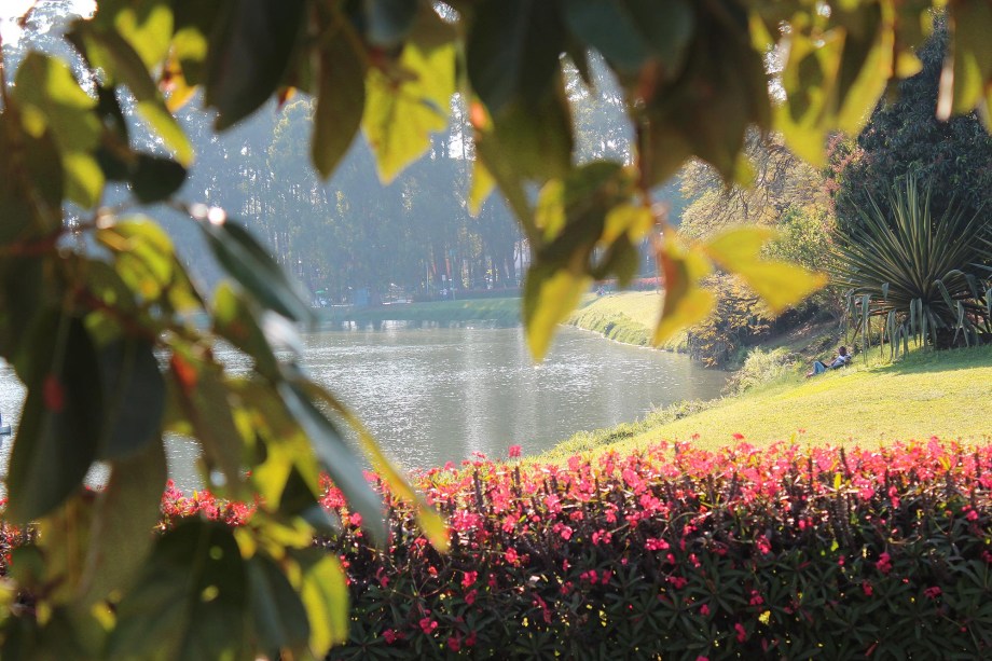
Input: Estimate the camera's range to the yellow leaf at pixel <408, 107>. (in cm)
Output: approx. 66 centimeters
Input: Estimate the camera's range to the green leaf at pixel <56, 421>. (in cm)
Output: approx. 65 centimeters
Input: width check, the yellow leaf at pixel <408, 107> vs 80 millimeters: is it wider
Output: no
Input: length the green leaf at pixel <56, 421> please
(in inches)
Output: approx. 4 inches
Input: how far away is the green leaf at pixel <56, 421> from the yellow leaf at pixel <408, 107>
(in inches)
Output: approx. 8 inches
